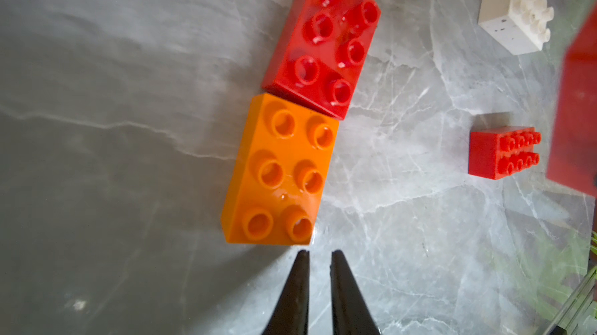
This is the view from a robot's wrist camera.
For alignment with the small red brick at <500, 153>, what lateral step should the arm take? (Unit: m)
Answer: Right: 0.132 m.
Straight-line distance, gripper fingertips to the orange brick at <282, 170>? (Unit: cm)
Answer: Approx. 4.6 cm.
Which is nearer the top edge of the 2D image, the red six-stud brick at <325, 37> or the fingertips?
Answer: The red six-stud brick at <325, 37>.
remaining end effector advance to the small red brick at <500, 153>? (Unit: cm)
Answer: Approx. 7.9 cm.
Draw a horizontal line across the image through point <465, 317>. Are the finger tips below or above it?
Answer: Above.
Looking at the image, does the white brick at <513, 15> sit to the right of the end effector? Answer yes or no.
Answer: Yes.
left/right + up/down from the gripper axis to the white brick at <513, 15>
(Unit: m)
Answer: Right: 0.134 m, up: 0.089 m.
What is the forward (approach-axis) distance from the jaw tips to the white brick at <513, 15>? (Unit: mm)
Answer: Approx. 112 mm.
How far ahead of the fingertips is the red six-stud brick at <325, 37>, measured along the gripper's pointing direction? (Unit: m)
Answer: Approx. 0.025 m.
